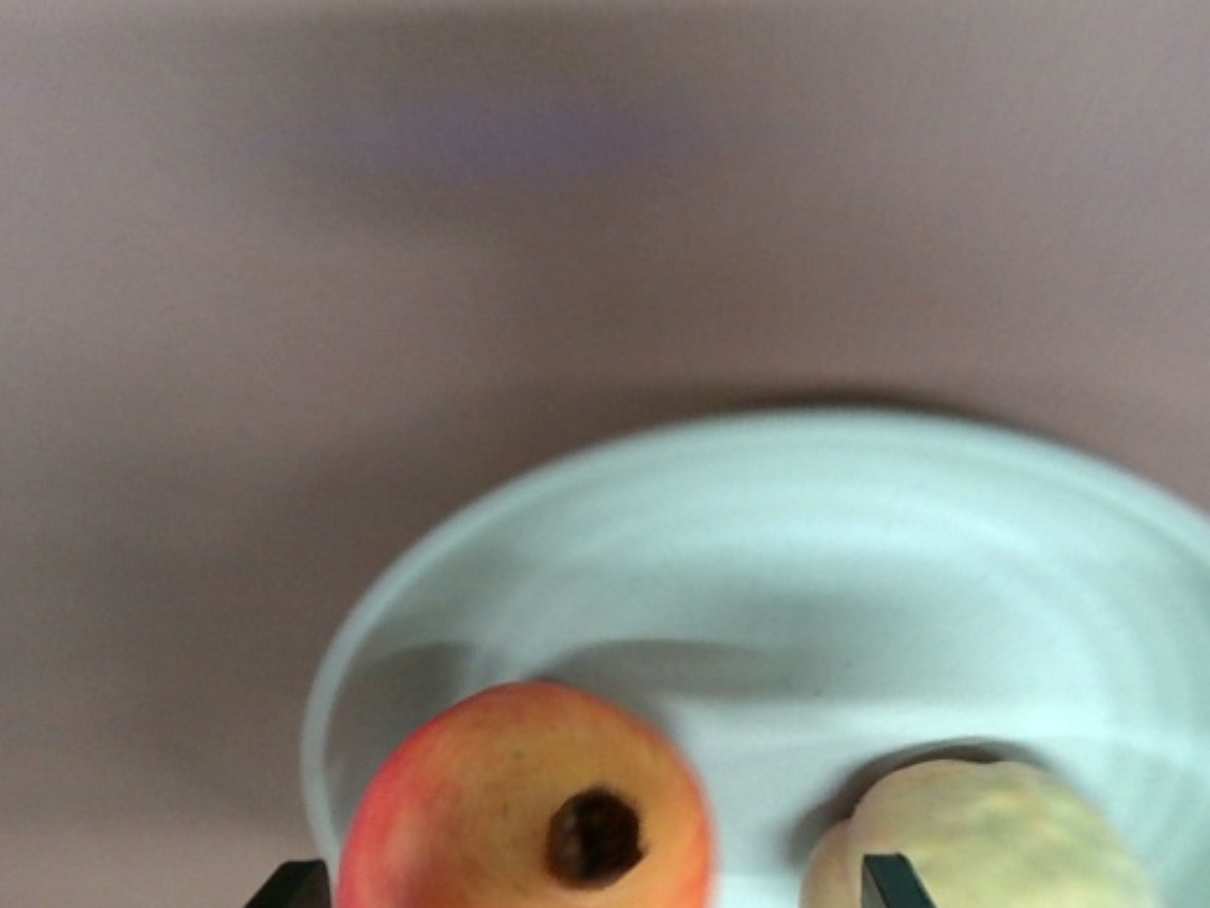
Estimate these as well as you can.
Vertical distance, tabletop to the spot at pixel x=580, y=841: 2 inches
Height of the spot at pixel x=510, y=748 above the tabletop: 2 inches
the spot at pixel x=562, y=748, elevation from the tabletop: 2 inches
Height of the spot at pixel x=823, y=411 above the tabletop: 0 inches
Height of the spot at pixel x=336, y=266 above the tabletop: 0 inches
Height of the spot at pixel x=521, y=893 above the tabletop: 3 inches
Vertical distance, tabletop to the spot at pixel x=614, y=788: 2 inches
